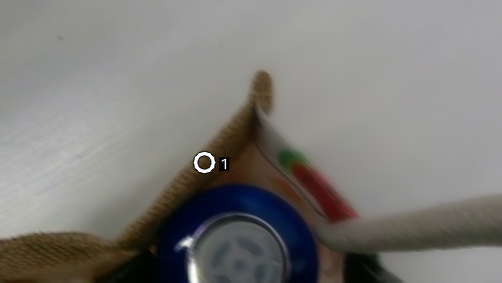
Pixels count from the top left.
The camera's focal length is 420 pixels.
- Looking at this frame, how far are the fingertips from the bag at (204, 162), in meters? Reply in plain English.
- It measures 0.042 m.
